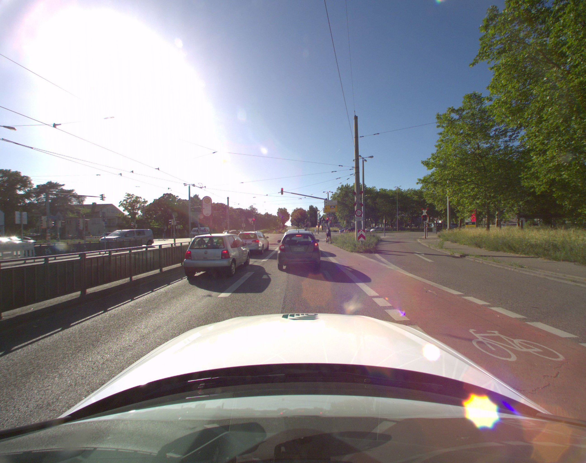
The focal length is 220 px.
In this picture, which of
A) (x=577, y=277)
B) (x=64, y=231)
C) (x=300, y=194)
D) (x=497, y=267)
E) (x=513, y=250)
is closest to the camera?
(x=577, y=277)

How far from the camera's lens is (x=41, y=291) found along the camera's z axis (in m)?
4.29

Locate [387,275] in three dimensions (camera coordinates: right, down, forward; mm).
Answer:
(3002, 1470, 7268)

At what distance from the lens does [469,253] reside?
1252 cm

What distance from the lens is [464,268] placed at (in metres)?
8.36

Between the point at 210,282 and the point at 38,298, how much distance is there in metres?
3.38

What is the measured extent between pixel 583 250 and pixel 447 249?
688 centimetres

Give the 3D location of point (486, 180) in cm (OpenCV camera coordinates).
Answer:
(1762, -456, 2040)

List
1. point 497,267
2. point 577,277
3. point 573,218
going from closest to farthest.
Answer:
point 577,277 → point 497,267 → point 573,218

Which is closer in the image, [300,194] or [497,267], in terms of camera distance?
[497,267]

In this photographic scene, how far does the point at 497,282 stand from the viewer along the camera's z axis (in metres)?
6.22

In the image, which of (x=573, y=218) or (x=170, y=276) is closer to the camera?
(x=170, y=276)

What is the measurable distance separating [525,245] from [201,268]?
1492 centimetres

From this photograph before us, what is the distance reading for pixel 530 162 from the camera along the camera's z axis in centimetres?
1291

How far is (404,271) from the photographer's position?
7974 mm

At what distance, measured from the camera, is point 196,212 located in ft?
216

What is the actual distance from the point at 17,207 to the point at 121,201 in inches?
1001

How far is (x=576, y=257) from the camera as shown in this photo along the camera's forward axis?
8.21 metres

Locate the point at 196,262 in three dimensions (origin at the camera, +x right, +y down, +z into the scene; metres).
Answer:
(-3.25, 1.03, 7.05)

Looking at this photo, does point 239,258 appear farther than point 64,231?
No

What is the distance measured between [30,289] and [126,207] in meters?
75.0

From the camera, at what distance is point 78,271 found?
16.4 feet

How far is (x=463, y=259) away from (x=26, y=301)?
1495 cm
